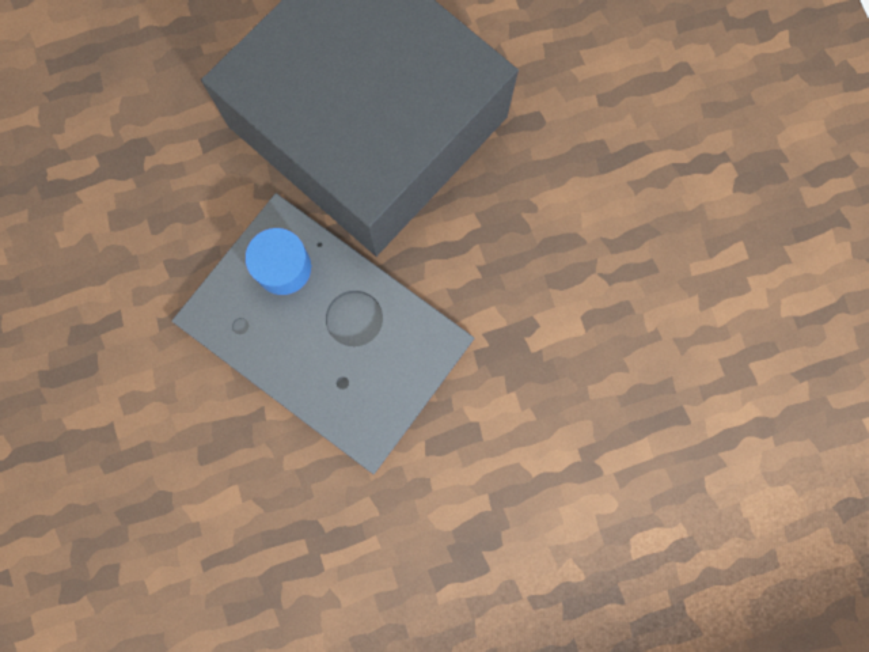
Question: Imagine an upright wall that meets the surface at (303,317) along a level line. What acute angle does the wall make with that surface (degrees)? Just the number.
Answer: 90

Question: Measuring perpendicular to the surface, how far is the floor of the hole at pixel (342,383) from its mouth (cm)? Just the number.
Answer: 0.6

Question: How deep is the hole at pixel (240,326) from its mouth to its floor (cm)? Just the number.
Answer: 0.3

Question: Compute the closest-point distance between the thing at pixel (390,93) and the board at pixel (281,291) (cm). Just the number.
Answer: 0.7

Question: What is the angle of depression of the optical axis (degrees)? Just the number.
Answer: 80

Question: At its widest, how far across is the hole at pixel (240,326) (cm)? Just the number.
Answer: 1.2

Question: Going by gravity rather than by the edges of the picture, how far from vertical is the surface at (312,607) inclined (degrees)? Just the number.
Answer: 90

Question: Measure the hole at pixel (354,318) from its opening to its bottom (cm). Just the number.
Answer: 0.8

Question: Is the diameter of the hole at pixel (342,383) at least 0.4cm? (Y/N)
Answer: Y

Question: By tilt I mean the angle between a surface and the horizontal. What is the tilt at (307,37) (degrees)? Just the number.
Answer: 0

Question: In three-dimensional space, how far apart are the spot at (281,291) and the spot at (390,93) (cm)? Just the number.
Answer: 15.9

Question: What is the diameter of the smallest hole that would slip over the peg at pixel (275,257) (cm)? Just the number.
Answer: 4.2

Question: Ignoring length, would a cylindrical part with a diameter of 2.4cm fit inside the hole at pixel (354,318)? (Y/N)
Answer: Y

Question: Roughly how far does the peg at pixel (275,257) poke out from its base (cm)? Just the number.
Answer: 2.9

